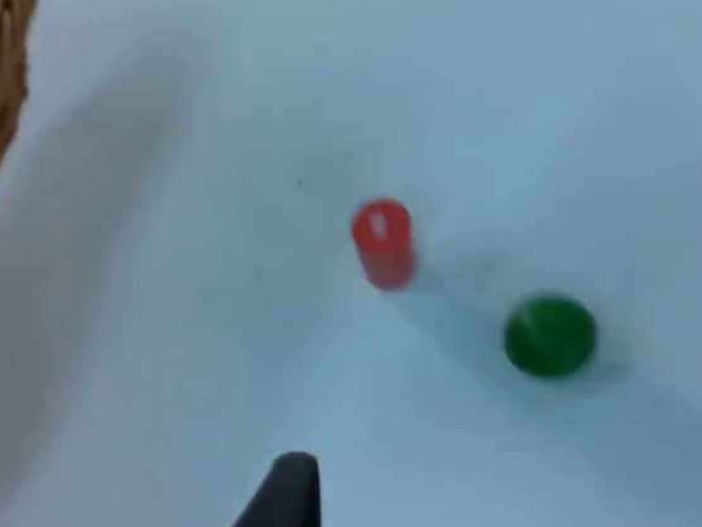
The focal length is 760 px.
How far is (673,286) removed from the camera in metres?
0.399

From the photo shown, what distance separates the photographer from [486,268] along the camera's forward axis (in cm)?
41.6

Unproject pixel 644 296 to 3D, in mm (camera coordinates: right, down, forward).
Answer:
(152, 17, 399)

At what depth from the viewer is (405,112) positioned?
17.90 inches

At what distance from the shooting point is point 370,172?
1.459ft

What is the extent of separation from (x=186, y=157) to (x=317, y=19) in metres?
0.119

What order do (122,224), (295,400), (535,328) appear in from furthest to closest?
(122,224) → (295,400) → (535,328)

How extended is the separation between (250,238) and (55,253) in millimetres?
117

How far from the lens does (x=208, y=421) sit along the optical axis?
1.341ft

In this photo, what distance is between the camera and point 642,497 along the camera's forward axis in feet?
1.203

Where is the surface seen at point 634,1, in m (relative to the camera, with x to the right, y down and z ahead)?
(0.165, -0.152, 0.458)

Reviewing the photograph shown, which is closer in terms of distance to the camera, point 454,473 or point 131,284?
point 454,473

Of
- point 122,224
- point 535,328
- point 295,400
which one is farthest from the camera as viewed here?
point 122,224

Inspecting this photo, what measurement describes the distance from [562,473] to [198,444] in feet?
0.618

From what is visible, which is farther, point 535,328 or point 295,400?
point 295,400

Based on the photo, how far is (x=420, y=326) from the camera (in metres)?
0.410

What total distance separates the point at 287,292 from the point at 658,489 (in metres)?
0.214

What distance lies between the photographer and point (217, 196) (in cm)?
45.3

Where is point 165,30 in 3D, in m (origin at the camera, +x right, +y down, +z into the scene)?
(-0.118, -0.147, 0.497)

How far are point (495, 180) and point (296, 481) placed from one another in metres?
0.350

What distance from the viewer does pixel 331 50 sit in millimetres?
476

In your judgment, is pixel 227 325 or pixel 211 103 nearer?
pixel 227 325

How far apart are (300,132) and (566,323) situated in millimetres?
196
